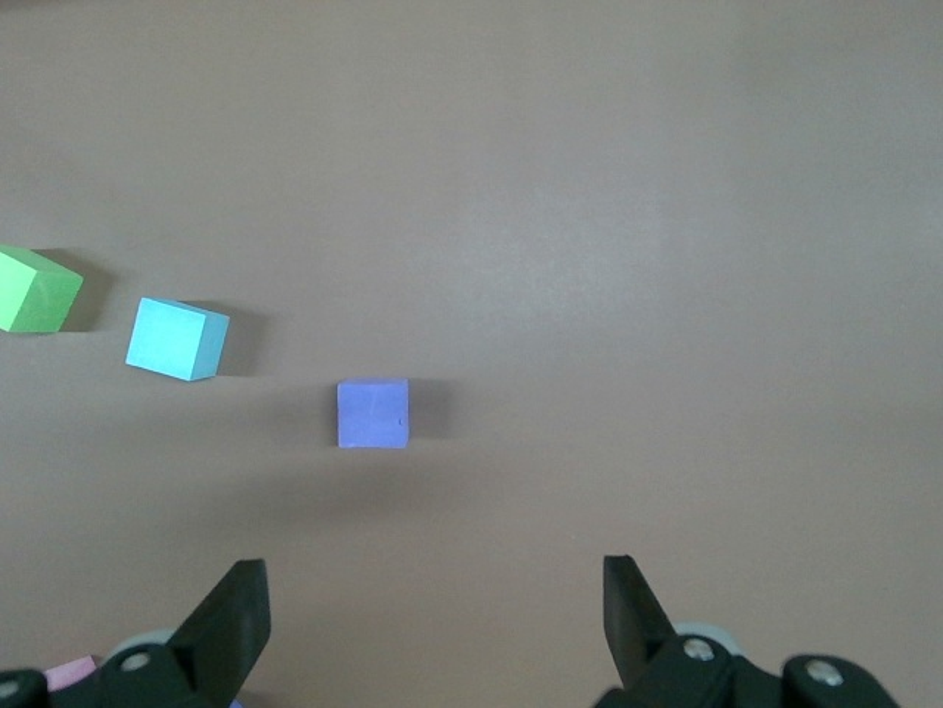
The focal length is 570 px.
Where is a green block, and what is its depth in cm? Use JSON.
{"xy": [37, 288], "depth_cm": 50.6}
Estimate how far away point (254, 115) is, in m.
0.553
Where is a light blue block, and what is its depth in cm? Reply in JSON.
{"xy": [179, 338], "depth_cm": 50.2}
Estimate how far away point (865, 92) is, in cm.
56.7
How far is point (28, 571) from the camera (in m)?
0.569
